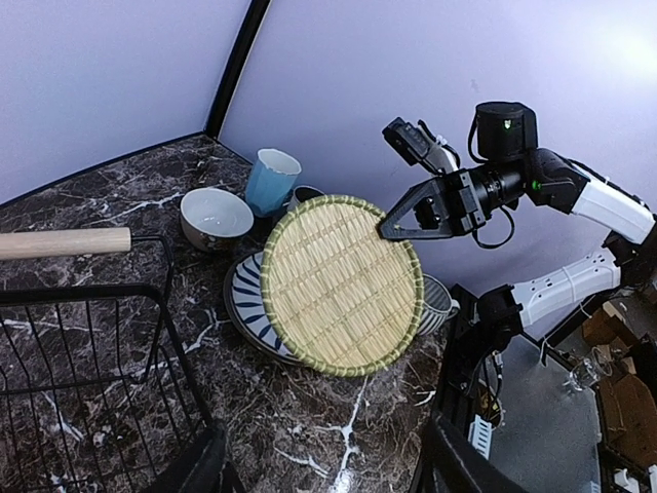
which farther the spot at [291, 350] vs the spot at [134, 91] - The spot at [134, 91].
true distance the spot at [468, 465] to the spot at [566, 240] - 77 cm.
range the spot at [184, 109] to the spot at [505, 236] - 78 cm.
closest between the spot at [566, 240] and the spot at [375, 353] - The spot at [375, 353].
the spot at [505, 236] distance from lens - 70 cm.
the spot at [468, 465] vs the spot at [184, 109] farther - The spot at [184, 109].
